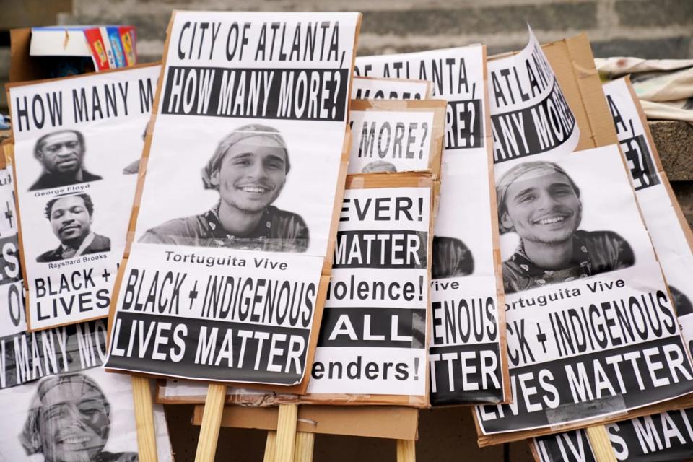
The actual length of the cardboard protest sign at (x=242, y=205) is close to 0.61m.
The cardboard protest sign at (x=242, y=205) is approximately 0.33m in width.
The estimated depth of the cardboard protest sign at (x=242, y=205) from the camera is 1.72m.
